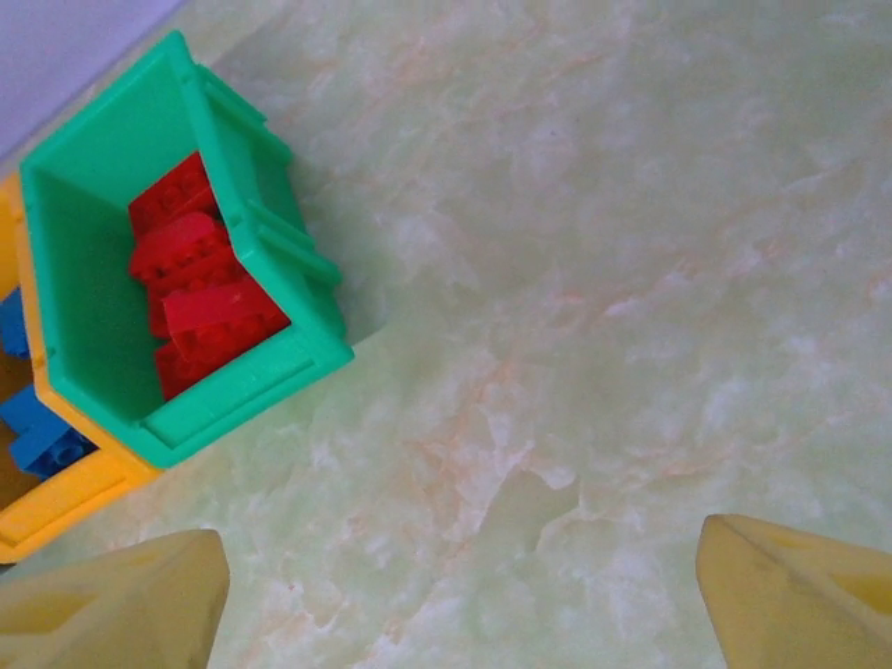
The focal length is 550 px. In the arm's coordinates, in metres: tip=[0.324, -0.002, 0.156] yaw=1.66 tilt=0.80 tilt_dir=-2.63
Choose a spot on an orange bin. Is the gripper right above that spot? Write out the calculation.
Orange bin: pixel (38, 512)
Spot straight below the gripper: (597, 510)
Gap right in the picture ≈ -0.282 m
Gap up in the picture ≈ 0.002 m
Picture right, in the arm's axes = (cos(yaw), sin(yaw)) = (cos(1.66), sin(1.66)) = (-0.089, 0.996)
Picture up, in the arm's axes = (-sin(yaw), cos(yaw)) = (-0.996, -0.089)
Move = gap right × picture right + gap up × picture up = -0.282 × (-0.089, 0.996) + 0.002 × (-0.996, -0.089) = (0.023, -0.281) m
Target = tip + move = (0.324, -0.002) + (0.023, -0.281) = (0.347, -0.283) m
Distance to move = √(0.023² + (-0.281)²) = 0.282 m
Lined up (within 0.02 m)? 0.282 ≥ 0.02, so no
